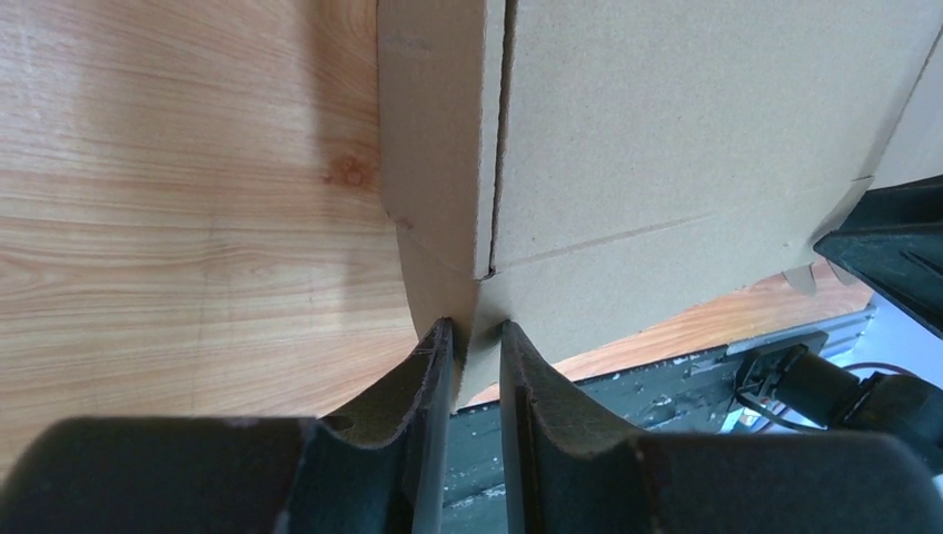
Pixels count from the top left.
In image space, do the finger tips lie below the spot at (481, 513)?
No.
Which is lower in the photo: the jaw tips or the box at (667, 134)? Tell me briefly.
The jaw tips are lower in the photo.
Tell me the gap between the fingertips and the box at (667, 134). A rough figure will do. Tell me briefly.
The separation between the fingertips and the box at (667, 134) measures 0.08 meters.
